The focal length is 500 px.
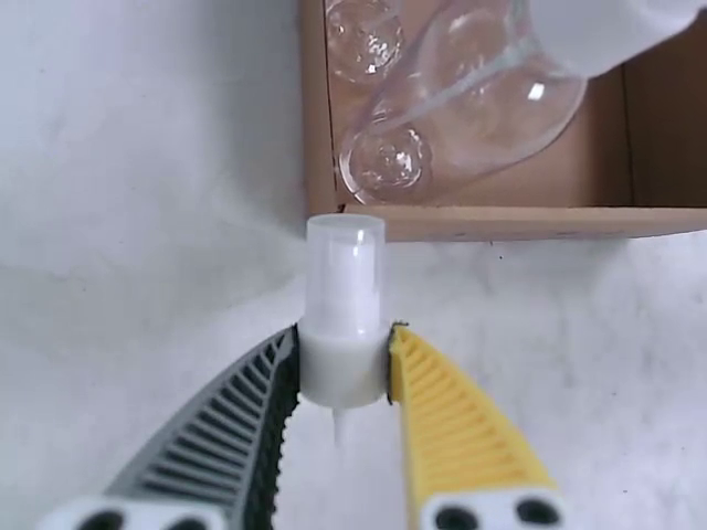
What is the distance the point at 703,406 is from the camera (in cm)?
23.3

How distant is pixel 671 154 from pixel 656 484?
147mm

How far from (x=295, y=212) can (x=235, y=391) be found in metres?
0.109

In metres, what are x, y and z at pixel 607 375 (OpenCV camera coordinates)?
(0.113, 0.048, 0.224)

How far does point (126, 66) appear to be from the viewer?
0.641 ft

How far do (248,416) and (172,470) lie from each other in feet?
0.058

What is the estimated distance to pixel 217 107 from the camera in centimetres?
20.1

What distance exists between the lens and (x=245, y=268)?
0.194 metres

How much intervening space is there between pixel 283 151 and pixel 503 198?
9.9 centimetres

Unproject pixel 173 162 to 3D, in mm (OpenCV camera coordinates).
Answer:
(-70, -41, 194)

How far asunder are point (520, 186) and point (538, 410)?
0.099 m

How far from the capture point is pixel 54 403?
0.173m

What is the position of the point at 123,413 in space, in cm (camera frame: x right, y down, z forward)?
(-8.2, 5.1, 17.7)

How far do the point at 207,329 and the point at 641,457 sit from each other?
0.196m

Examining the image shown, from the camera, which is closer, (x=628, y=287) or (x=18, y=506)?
(x=18, y=506)

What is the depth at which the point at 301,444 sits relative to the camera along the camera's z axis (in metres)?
0.190

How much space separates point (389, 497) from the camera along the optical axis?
19.4 centimetres

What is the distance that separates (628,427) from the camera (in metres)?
0.222

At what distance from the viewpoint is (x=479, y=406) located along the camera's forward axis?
101 mm
